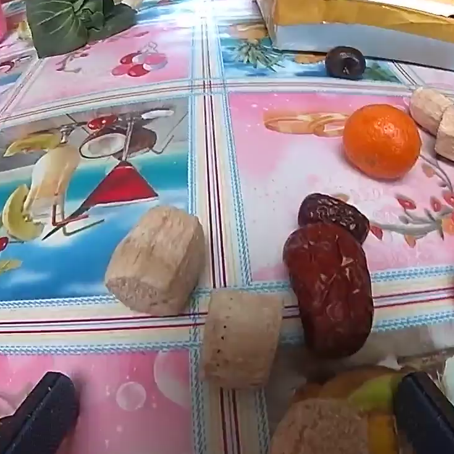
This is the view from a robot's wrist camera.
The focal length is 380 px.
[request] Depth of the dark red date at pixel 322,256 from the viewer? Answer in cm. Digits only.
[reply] 11.4
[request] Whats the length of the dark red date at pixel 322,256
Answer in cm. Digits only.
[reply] 4.4
